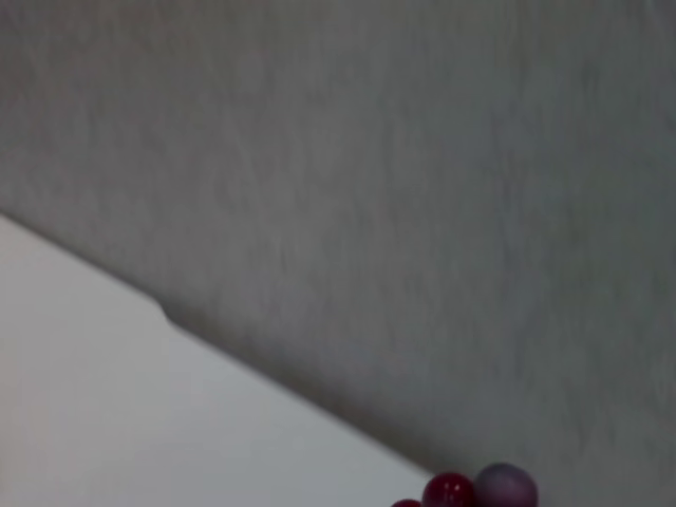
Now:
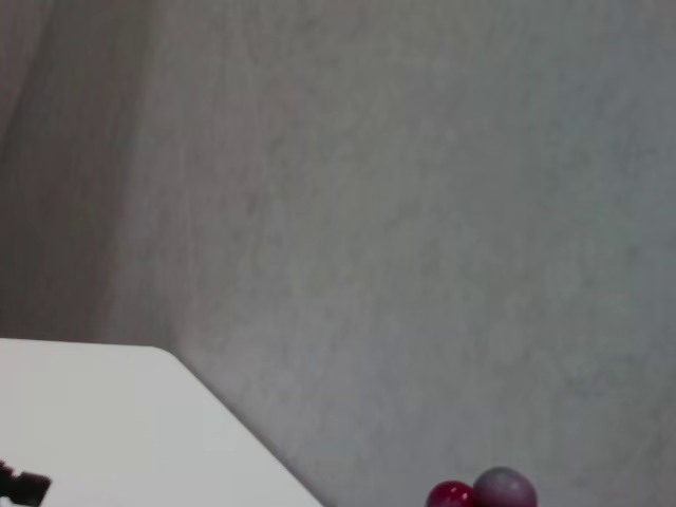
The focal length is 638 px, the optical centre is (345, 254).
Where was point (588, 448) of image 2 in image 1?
[335, 156]
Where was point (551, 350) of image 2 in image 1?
[291, 72]
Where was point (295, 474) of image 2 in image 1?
[88, 264]
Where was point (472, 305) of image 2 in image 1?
[214, 46]
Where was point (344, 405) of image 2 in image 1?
[118, 183]
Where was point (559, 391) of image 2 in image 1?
[304, 110]
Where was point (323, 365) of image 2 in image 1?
[87, 149]
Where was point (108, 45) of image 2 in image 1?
out of view
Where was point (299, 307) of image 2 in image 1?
[46, 94]
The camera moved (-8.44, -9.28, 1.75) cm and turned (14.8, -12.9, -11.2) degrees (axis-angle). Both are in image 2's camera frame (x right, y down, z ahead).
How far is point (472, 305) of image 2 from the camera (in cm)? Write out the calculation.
In image 1: (214, 46)
Lens distortion: small
Without the rotation = (214, 46) rotated by (-14.8, 12.9, 11.2) degrees = (387, 213)
Disparity in y = 213 − 305 = -92 px
Pixels from centre = 213 − 254 = -41 px
Depth = (focal length × move down − pixels from centre × move ahead) / disparity = (638 × (-9.28) − (-41) × 1.75) / (-92) = (-5920.64 − (-71.75)) / (-92) = -5848.89 / (-92) = 63.6 cm
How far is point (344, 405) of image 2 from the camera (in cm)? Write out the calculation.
In image 1: (118, 183)
Lens distortion: small
Without the rotation = (118, 183) rotated by (-14.8, 12.9, 11.2) degrees = (272, 321)
Disparity in y = 321 − 405 = -84 px
Pixels from centre = 321 − 254 = 67 px
Depth = (focal length × move down − pixels from centre × move ahead) / disparity = (638 × (-9.28) − 67 × 1.75) / (-84) = (-5920.64 − 117.25) / (-84) = -6037.89 / (-84) = 71.9 cm
